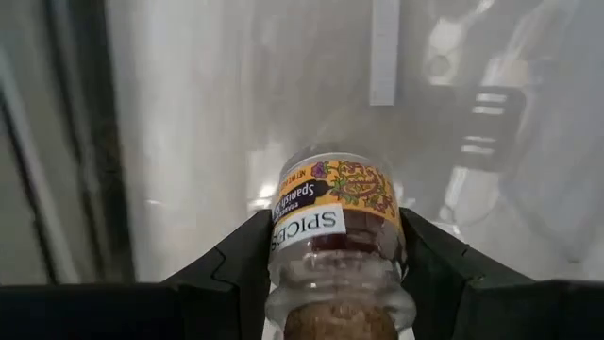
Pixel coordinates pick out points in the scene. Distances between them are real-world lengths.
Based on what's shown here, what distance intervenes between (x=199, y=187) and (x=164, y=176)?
0.020m

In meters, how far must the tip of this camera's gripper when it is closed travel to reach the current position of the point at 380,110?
0.051

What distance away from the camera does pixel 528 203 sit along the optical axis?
0.125 m

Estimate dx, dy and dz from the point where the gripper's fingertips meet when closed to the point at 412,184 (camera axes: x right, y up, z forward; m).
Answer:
(0.037, 0.014, 0.023)

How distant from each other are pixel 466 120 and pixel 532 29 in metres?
0.035

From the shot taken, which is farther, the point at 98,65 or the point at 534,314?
the point at 98,65

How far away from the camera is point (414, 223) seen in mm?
91

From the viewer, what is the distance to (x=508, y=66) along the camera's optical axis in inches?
4.25

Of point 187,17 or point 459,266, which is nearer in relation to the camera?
point 459,266

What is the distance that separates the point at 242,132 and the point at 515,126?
0.112 m

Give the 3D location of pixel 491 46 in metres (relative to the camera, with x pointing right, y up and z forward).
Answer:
(0.066, 0.044, 0.107)

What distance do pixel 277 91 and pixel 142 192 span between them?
0.099 metres

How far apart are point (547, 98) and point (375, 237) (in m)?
0.087

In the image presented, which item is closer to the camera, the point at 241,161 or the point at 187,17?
the point at 187,17

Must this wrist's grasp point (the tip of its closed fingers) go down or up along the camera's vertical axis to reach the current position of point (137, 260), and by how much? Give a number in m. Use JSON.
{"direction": "down", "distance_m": 0.036}

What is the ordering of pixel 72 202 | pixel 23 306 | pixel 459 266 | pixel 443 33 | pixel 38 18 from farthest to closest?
pixel 72 202 → pixel 38 18 → pixel 443 33 → pixel 459 266 → pixel 23 306

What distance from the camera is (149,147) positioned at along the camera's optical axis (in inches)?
6.15

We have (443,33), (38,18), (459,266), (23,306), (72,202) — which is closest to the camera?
(23,306)

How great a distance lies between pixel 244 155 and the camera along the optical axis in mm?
145

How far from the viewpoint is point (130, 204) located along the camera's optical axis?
0.174 metres

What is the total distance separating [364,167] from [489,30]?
0.067 m

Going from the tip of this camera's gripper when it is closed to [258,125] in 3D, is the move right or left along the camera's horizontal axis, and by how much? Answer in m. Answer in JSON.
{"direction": "left", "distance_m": 0.031}

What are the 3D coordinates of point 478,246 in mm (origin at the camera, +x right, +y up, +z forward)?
(79, -34, 138)

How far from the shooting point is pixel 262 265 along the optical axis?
0.275ft

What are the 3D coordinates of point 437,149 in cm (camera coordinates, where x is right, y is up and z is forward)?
(5.5, 0.9, 12.5)

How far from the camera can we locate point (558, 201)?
0.122 m

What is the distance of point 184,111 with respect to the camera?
14.3 centimetres
